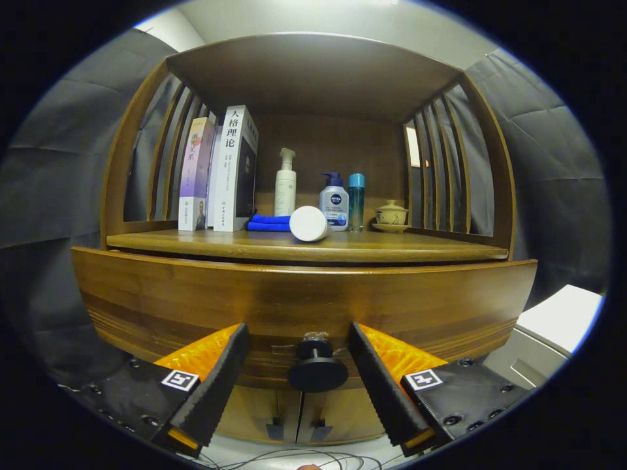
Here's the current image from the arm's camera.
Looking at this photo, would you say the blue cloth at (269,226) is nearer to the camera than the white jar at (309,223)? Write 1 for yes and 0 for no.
0

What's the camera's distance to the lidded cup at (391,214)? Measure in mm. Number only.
456

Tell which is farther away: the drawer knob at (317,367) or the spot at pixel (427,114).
spot at pixel (427,114)

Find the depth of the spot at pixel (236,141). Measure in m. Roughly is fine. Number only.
0.32

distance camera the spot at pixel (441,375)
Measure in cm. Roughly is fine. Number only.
6

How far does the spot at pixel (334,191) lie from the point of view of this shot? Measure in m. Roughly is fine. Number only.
0.43

